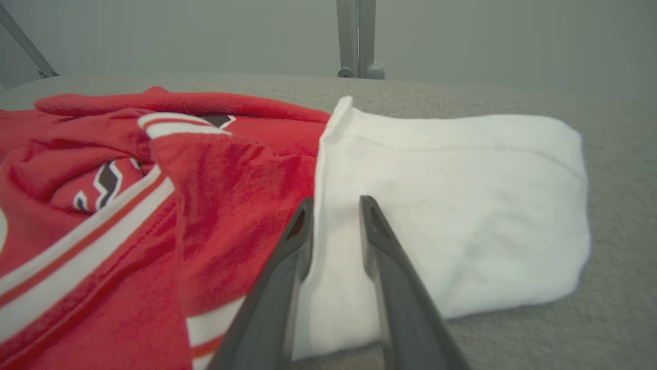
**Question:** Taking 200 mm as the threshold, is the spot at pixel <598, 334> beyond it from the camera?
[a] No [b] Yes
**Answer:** [a]

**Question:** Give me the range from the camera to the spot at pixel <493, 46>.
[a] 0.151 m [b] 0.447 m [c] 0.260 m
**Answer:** [b]

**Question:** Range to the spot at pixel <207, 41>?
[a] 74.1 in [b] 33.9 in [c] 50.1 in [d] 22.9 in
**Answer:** [d]

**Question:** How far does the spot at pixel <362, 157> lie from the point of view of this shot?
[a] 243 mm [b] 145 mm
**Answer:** [b]

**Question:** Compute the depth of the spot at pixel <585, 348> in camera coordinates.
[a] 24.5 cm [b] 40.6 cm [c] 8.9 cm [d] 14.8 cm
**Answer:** [c]

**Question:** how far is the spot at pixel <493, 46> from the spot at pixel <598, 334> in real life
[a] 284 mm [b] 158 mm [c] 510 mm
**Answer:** [c]

